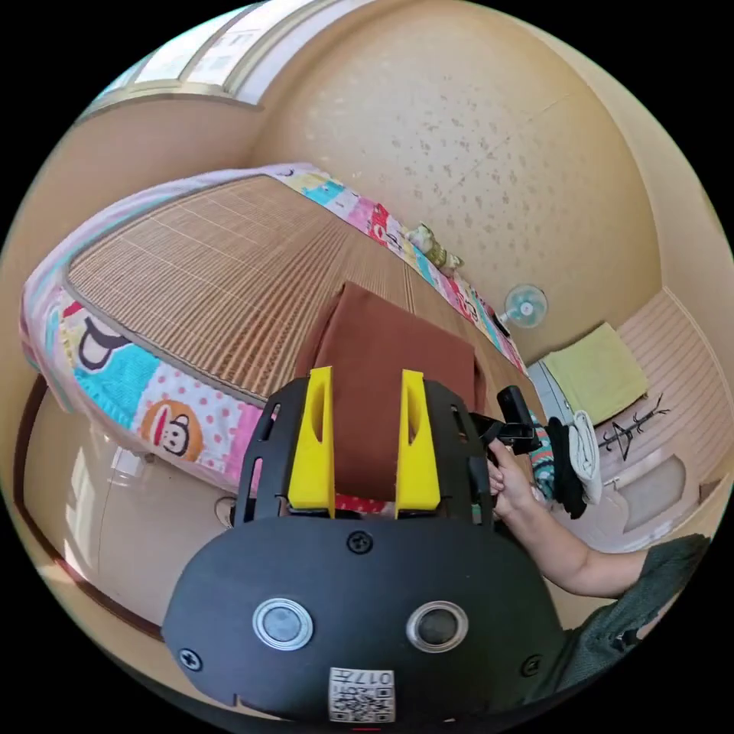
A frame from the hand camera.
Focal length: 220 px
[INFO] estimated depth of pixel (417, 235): 45.5 inches
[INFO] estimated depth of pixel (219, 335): 9.4 inches
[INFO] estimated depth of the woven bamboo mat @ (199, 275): 9.9 inches
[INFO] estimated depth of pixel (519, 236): 48.4 inches
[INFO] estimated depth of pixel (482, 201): 43.3 inches
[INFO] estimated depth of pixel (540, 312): 52.6 inches
